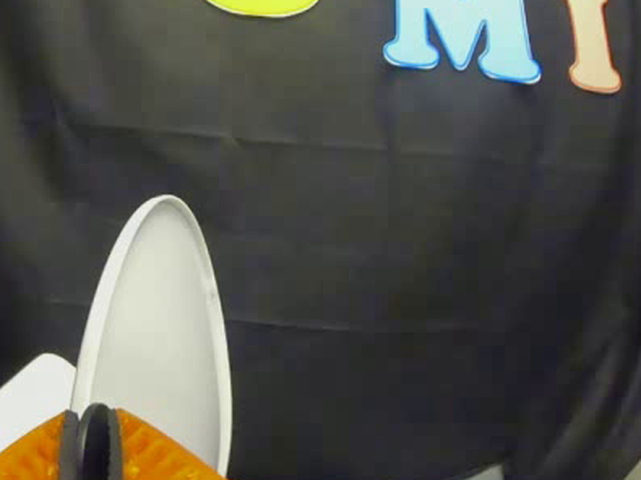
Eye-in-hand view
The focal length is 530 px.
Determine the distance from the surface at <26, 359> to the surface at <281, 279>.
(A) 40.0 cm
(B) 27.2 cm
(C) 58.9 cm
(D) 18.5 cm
C
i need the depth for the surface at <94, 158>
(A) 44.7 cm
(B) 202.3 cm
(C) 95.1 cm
C
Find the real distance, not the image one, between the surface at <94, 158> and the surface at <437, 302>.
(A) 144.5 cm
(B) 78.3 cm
B
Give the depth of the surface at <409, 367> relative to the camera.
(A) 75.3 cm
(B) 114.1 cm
B
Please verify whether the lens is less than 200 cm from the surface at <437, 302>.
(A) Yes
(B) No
A
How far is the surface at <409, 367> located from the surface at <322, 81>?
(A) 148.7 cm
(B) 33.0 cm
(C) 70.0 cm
C
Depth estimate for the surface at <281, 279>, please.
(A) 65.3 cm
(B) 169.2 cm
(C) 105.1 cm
C
